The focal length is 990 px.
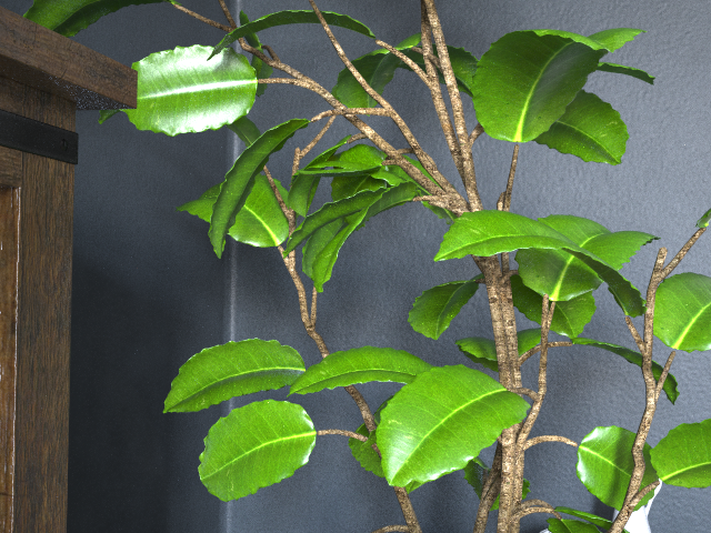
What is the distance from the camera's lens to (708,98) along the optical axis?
2121 mm

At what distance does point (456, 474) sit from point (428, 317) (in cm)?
95

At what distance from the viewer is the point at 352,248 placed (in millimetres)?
2332

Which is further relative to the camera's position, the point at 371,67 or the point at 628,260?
the point at 371,67

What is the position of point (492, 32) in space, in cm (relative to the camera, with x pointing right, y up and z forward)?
(32, 54, 226)

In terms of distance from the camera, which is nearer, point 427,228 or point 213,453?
point 213,453

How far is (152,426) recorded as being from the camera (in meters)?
2.05

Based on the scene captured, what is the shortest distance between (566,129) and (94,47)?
0.93 metres

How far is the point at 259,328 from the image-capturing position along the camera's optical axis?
7.84 ft

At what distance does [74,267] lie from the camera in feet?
5.81

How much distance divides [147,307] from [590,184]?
997mm

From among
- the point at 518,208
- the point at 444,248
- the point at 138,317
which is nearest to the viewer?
the point at 444,248

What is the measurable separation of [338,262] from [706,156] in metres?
0.87

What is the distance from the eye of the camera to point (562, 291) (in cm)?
111

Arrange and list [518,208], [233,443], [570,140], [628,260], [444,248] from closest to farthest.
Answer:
[444,248], [628,260], [233,443], [570,140], [518,208]

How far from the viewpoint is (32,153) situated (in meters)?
0.92

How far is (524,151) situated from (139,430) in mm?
1035

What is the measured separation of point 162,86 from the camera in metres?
1.26

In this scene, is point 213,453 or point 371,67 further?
point 371,67

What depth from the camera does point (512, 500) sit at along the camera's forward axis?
3.67 feet

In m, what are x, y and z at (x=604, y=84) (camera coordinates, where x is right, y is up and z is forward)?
(0.56, 0.41, 2.18)

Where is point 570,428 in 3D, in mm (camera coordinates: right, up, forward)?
(481, -362, 2174)

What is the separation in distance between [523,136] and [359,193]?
0.21 m
